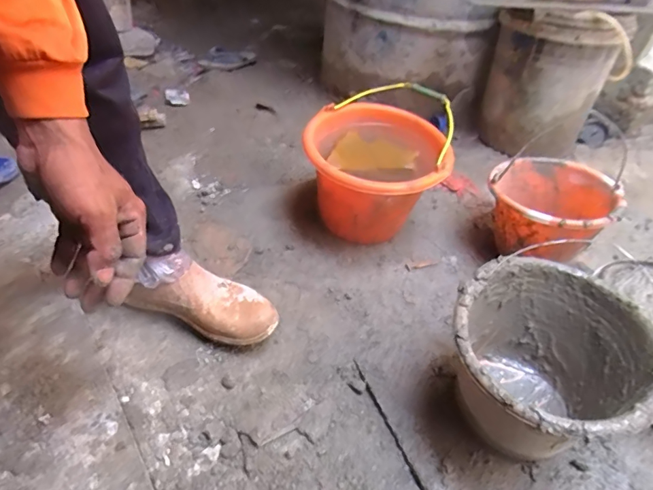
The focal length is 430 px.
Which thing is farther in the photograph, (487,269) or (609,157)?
(609,157)

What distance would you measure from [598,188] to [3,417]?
1030 mm

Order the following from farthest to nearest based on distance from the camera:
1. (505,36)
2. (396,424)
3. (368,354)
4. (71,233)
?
(505,36)
(368,354)
(396,424)
(71,233)

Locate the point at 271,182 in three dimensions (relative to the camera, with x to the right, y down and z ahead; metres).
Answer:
(-0.132, -0.150, 1.039)

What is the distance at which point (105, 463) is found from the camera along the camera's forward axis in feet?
1.682

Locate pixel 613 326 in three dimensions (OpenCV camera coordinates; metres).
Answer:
(0.377, 0.107, 0.564)

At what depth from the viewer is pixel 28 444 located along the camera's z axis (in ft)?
1.701

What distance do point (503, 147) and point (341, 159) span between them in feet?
2.019

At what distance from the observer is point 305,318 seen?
0.724m

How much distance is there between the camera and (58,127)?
31.8cm

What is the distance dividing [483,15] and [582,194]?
0.518 metres

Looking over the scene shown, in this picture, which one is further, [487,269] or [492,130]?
[492,130]

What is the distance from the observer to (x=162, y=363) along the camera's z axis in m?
0.628

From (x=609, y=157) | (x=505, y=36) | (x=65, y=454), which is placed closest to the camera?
(x=65, y=454)

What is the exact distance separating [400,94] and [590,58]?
46.4 centimetres

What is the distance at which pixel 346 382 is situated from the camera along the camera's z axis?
2.152 ft

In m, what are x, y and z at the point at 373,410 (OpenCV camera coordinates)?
(0.068, 0.239, 0.621)

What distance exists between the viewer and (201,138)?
3.780ft

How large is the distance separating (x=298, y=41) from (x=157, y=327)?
72.32 inches

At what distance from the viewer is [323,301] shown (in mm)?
768

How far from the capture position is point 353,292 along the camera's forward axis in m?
0.791

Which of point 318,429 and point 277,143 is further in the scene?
point 277,143

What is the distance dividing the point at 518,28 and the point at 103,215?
41.19 inches
